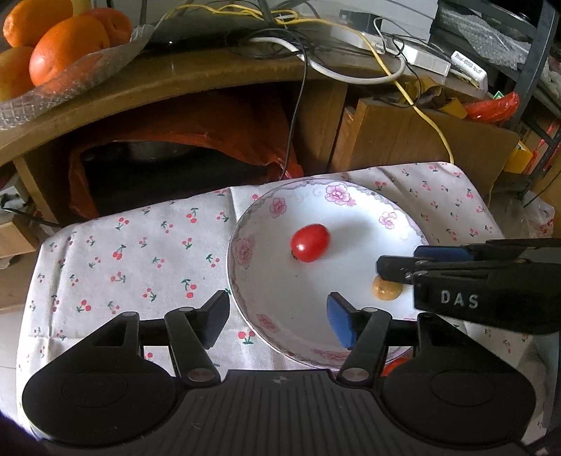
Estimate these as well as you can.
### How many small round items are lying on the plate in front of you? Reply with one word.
Two

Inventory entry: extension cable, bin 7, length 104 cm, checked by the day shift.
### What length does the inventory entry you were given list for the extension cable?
The entry lists a length of 104 cm.

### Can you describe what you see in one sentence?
A black gripper is over a white plate with pink flowers holding a small red item and a small tan one, on a floral cloth in front of a wooden shelf with cables and a bowl of orange fruit.

### The surface at [401, 174]: less than 0.1 m from camera? Answer yes or no.
No

### From this vantage point, how far off is the cherry tomato at [310, 243]?
The camera is 0.216 m from the cherry tomato at [310, 243].

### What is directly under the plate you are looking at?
A white cloth with a small red floral pattern is under the plate.

